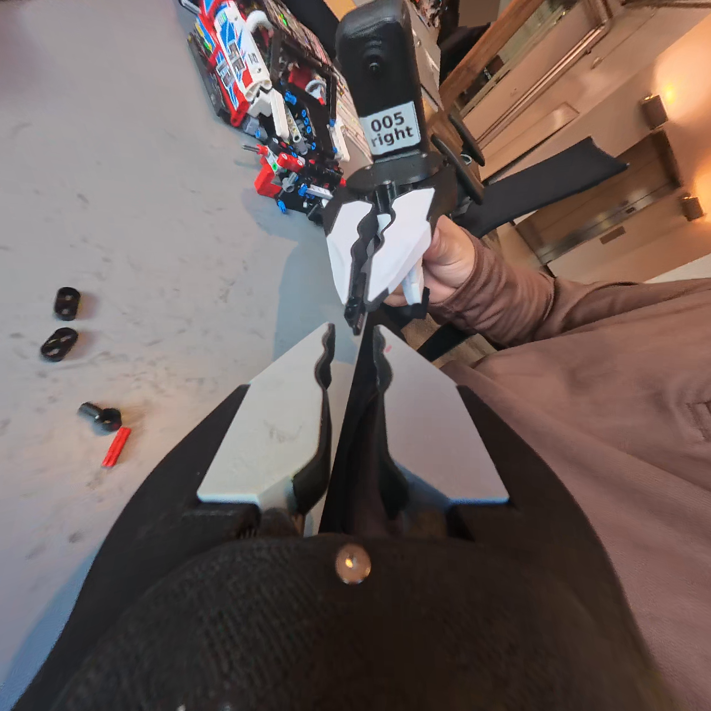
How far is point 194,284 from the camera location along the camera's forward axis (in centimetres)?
18.0

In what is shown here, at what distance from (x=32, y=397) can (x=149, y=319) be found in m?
0.056

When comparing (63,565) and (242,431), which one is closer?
(242,431)

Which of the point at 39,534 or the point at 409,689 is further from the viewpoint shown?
the point at 39,534

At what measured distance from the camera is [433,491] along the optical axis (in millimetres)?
65

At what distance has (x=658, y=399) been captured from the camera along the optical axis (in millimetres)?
208

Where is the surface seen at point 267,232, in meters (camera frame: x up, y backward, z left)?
(0.099, -0.241, 0.071)

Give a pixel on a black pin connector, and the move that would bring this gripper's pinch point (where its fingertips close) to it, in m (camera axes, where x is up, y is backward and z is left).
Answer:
(100, 415), offset (-0.039, 0.032, 0.102)

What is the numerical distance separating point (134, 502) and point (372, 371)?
0.857ft

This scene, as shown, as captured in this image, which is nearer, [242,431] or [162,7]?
[242,431]

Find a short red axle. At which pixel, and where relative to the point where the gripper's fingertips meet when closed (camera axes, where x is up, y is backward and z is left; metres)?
(115, 446), offset (-0.052, 0.031, 0.098)

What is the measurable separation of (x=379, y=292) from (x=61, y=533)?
0.157 m

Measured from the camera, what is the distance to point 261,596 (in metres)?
0.046

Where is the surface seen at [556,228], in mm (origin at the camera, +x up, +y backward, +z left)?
(2108, -4944, -3335)

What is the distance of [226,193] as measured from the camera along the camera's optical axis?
228 millimetres

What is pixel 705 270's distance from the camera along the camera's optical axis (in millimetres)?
2137

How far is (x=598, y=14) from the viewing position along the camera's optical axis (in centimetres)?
404.9

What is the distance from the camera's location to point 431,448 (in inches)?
2.92

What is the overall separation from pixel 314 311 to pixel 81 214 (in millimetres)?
142
